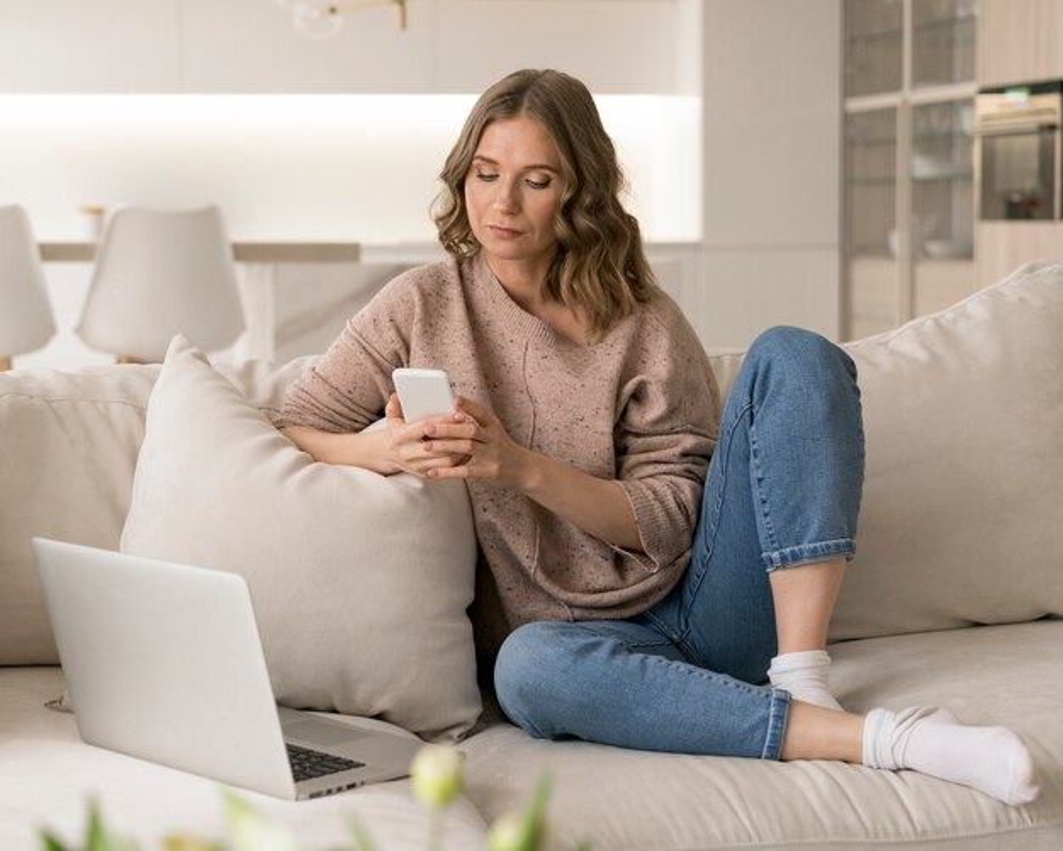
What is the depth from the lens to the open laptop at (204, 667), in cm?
148.3
